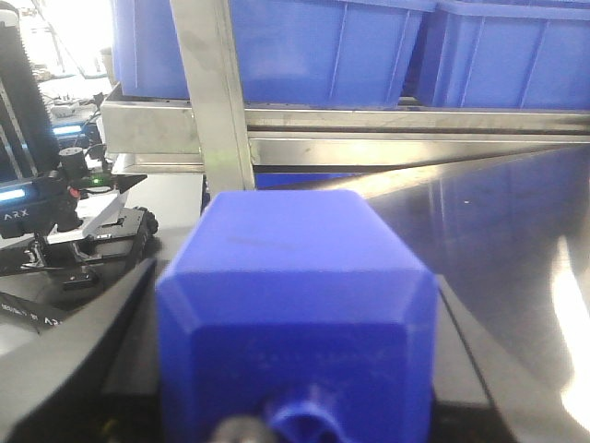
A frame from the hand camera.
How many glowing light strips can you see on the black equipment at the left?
There are two glowing light strips.

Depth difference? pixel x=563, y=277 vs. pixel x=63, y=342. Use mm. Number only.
350

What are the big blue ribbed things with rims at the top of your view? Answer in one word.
Bins

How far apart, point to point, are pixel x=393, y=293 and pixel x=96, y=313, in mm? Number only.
57

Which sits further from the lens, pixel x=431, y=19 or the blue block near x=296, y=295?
pixel x=431, y=19

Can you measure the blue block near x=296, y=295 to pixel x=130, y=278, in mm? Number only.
52

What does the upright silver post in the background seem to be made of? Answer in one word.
Metal

